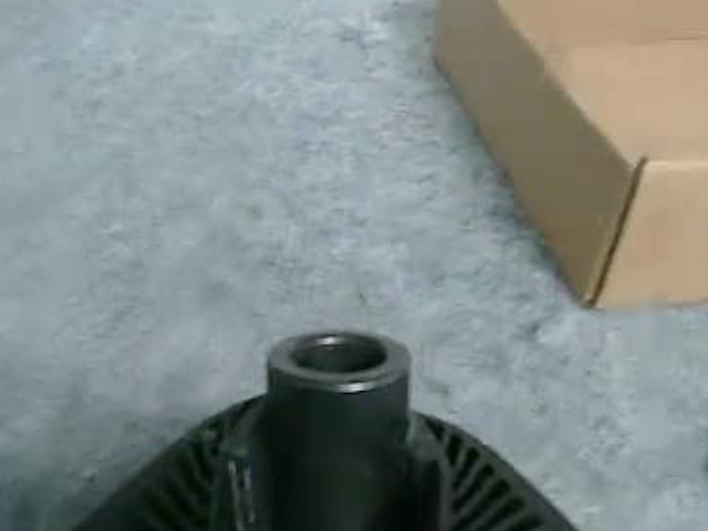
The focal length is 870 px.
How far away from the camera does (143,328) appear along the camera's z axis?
0.231 m

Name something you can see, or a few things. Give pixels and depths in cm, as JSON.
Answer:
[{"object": "black sleeve", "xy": [333, 512], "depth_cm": 11.2}]

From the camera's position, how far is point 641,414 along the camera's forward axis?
22.0 cm

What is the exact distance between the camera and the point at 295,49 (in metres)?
0.351

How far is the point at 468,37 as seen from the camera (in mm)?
310

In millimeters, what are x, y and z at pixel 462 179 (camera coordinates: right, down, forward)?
(37, -29, 291)

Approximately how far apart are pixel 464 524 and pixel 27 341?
0.156m

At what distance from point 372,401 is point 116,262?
158mm

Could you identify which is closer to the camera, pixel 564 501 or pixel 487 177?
pixel 564 501

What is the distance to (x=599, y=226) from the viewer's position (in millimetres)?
232

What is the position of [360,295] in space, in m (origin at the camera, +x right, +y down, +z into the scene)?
(0.002, 0.008, 0.246)

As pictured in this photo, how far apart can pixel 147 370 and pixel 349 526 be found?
0.119 m

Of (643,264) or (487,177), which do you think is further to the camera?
(487,177)

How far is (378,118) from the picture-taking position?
31.7 cm

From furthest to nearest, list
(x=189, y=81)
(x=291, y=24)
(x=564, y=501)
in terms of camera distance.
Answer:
1. (x=291, y=24)
2. (x=189, y=81)
3. (x=564, y=501)

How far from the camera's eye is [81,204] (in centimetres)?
26.7

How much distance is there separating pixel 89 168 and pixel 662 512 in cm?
19.7

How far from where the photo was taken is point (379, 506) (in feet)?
0.373
